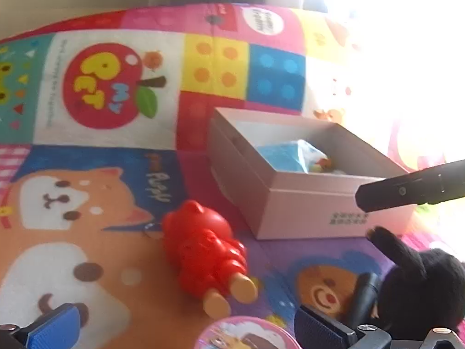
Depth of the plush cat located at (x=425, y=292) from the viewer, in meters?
About 0.179 m from the camera.
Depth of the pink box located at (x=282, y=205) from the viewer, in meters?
About 0.289 m from the camera.
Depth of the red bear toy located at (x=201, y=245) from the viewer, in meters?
About 0.217 m from the camera.
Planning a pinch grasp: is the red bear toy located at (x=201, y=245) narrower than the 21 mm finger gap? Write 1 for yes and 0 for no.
0
